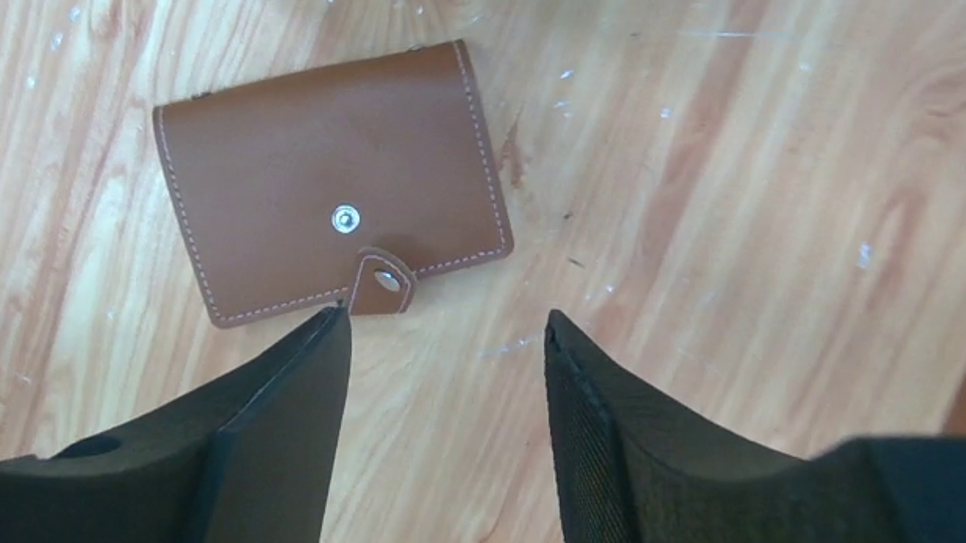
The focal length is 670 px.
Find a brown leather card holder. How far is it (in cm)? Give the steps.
Position in the image: (333, 185)
Edge pixels: (181, 232), (491, 158)
Apparent size = sqrt((491 - 181)^2 + (232 - 158)^2) = 319 px
Actual size ≈ 10.3 cm
Distance = focal length * actual size / apparent size = 670 * 10.3 / 319 = 21.6 cm
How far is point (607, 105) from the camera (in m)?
0.247
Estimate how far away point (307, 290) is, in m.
0.223
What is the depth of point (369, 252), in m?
0.221
